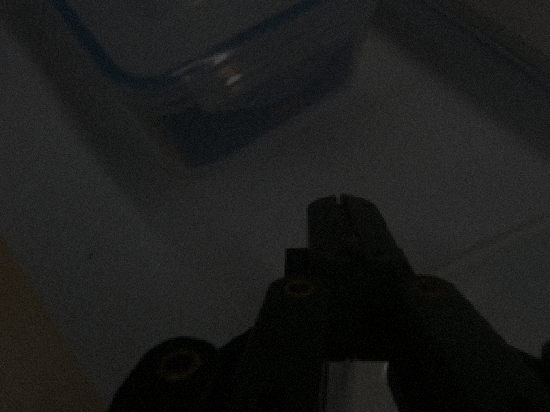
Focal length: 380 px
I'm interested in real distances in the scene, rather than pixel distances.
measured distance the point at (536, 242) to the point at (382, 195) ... 7.3 cm
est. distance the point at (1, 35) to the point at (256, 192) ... 18.2 cm
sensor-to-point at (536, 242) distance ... 16.1 cm
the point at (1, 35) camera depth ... 23.1 cm
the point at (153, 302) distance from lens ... 16.2 cm
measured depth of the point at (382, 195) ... 17.6 cm
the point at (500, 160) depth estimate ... 18.0 cm
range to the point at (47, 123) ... 20.3 cm
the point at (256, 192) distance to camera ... 18.0 cm
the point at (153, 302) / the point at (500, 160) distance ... 17.6 cm
